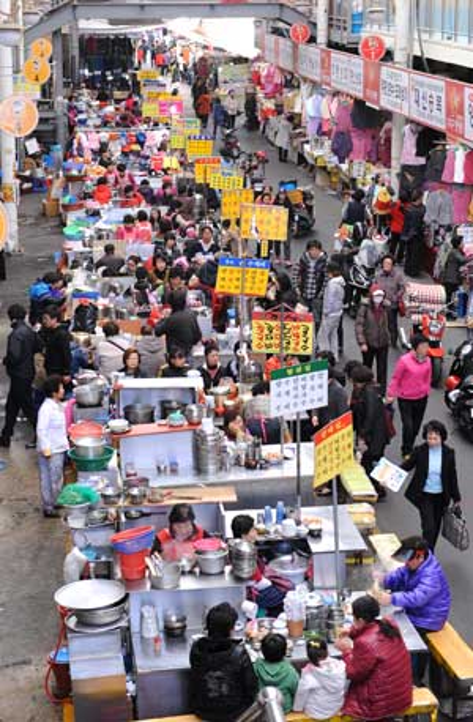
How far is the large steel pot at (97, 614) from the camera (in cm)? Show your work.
Endpoints: (76, 622), (127, 609)
True span ≈ 35.6 cm
Span in pixels = √((127 - 76)² + (622 - 609)²) = 53 px
Focal length ≈ 1220 px
Depth = focal length × true span / span in pixels = 1220 × 35.6 / 53 = 819.5 cm
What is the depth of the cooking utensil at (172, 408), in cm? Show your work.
Endpoints: (160, 407), (185, 407)
True span ≈ 24.2 cm
Span in pixels = 185 - 160 = 25 px
Depth = focal length × true span / span in pixels = 1220 × 24.2 / 25 = 1181.0 cm
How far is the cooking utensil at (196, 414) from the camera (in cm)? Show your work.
Endpoints: (184, 414), (206, 414)
True span ≈ 19.8 cm
Span in pixels = 206 - 184 = 22 px
Depth = focal length × true span / span in pixels = 1220 × 19.8 / 22 = 1098.0 cm
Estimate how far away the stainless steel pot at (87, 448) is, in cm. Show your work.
Endpoints: (72, 447), (105, 447)
True span ≈ 29.0 cm
Span in pixels = 105 - 72 = 33 px
Depth = focal length × true span / span in pixels = 1220 × 29.0 / 33 = 1072.1 cm
